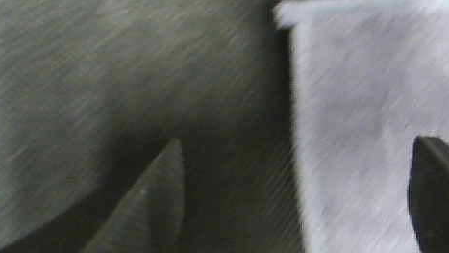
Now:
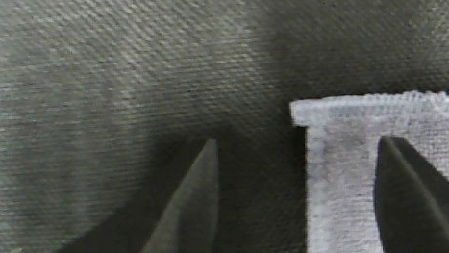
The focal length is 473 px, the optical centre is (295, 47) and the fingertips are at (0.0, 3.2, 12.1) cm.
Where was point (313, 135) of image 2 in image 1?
[296, 38]
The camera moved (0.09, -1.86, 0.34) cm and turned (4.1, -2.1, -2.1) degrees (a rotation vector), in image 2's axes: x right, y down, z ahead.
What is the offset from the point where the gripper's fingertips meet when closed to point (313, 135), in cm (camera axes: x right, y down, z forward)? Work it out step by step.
Same point in image 1: (296, 38)
Lens distortion: small
Corrected for the turn = (296, 38) rotated by (-4.1, 2.1, 2.1) degrees = (313, 72)
Shift in y = 72 - 135 = -63 px
Pixels from centre = 72 - 47 = 25 px
Depth = (focal length × move down - pixels from centre × move ahead) / shift = (473 × (-1.86) - 25 × 0.34) / (-63) = (-879.78 - 8.5) / (-63) = -888.28 / (-63) = 14.1 cm
Right of the camera = (x - centre x) × depth / focal length = (313 - 295) × 14.1 / 473 = 0.5 cm
Down from the camera = (y - centre y) × depth / focal length = (135 - 47) × 14.1 / 473 = 2.6 cm
From the fingertips = (right, down, depth) - fingertips = (0.5, 2.6, 14.1) - (0.0, 3.2, 12.1) = (0.5, -0.6, 2.0) cm
If I closed now, would that point be between the fingertips? no
